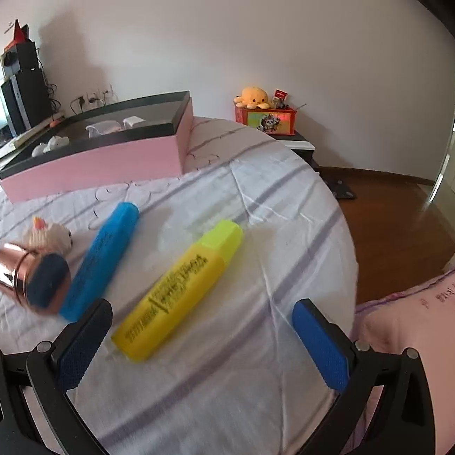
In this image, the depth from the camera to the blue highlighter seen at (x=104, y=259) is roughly 13.2 centimetres.
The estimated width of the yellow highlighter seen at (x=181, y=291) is 2.5 centimetres.
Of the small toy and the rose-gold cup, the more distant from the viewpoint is the small toy.
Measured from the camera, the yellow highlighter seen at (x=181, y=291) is 10.9 centimetres away.
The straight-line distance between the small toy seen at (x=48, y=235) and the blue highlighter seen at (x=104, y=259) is 6.1 centimetres.
